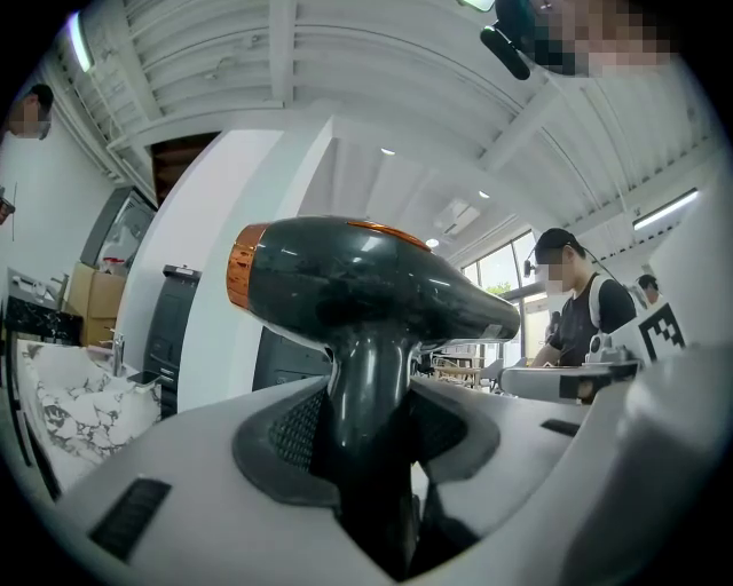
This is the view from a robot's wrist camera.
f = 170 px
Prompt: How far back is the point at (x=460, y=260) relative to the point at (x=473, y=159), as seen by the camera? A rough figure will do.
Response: approx. 5.2 metres

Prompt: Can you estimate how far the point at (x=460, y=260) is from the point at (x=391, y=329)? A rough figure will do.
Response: approx. 7.5 metres

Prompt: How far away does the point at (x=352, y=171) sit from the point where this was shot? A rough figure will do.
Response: approx. 4.6 metres

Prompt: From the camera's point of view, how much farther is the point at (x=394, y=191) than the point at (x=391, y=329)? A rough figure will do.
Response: approx. 4.9 metres

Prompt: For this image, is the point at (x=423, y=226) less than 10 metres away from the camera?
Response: yes

